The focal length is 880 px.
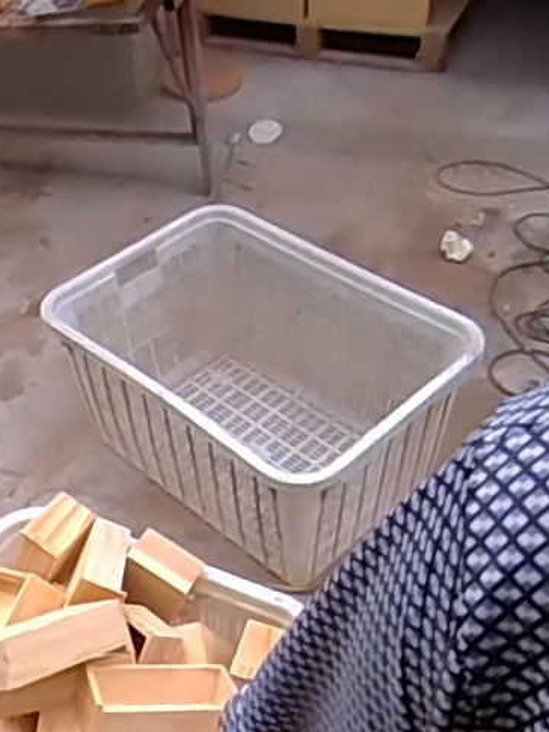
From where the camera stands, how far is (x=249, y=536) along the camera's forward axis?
5.812 ft

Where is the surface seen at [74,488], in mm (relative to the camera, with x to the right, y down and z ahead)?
(-446, 271, 1928)

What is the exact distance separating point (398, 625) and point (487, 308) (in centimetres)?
202.7

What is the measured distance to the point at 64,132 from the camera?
2.650 m

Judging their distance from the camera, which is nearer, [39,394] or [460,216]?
[39,394]

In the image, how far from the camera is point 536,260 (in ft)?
7.453

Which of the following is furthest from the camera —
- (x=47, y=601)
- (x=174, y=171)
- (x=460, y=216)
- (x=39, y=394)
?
(x=174, y=171)

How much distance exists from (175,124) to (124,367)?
1120mm

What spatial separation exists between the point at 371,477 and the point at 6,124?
163.2cm

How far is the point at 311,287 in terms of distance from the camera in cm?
191.4

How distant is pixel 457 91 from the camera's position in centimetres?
260.1

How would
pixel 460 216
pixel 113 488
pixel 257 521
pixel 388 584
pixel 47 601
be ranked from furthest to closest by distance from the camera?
pixel 460 216 → pixel 113 488 → pixel 257 521 → pixel 47 601 → pixel 388 584

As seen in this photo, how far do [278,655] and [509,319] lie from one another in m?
1.933

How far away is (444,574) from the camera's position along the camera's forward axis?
0.761 ft

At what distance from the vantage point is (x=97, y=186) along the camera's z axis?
2670 mm

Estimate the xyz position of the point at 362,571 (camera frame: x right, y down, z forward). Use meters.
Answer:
(0.029, 0.067, 0.285)

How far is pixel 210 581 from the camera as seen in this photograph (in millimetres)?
1293

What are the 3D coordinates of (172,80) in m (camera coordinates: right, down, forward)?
(-0.295, -0.808, 2.613)

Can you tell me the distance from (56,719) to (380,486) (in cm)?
89.2

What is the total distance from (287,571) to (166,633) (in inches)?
23.01

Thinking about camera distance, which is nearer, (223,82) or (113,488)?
(113,488)

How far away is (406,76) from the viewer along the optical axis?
2636 mm

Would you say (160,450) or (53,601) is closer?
(53,601)
